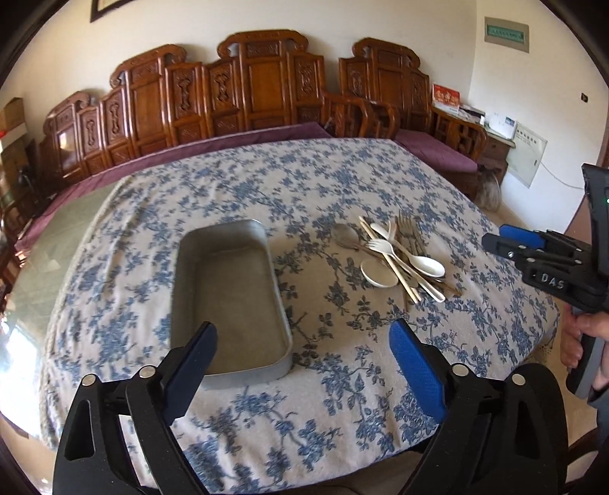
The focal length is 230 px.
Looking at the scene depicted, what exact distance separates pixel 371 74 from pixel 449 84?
768 mm

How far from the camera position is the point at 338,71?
108.5 centimetres

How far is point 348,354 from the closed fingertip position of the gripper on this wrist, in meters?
0.15

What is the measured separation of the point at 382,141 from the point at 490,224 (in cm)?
51.2

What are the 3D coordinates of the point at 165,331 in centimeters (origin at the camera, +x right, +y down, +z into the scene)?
(-18.0, 9.4, 25.5)

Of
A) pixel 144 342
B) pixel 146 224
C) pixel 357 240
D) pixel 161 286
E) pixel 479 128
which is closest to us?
pixel 144 342

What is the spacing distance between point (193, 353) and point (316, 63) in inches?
59.83

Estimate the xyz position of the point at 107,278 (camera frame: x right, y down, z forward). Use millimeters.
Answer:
(-346, 35, 304)

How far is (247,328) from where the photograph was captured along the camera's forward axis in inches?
10.48

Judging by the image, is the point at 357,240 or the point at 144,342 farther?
the point at 357,240

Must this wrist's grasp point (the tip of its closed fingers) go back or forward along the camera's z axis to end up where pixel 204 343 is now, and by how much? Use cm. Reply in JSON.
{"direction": "back", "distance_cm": 3.2}

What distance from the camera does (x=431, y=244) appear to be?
37.4 centimetres

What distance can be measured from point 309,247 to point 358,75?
1.39m

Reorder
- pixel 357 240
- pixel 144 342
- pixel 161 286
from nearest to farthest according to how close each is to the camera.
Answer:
1. pixel 144 342
2. pixel 161 286
3. pixel 357 240

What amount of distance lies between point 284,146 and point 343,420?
0.71 m

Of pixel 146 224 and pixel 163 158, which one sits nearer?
pixel 146 224

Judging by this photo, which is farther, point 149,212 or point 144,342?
point 149,212

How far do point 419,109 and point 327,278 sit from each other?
164.5 centimetres

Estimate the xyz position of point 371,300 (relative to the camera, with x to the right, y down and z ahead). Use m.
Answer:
(0.088, 0.055, 0.296)

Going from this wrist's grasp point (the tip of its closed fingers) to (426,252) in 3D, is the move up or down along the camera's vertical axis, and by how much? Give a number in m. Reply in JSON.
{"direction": "up", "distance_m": 0.046}

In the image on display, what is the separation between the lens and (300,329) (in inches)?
10.58

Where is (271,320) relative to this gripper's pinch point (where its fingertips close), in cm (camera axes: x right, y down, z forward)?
(-3.9, 3.9, 14.5)

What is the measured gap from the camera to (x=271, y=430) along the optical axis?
18.6 centimetres

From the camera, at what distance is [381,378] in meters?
0.22

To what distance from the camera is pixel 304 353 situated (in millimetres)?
247

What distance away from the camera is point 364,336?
262 millimetres

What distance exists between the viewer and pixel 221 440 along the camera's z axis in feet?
0.57
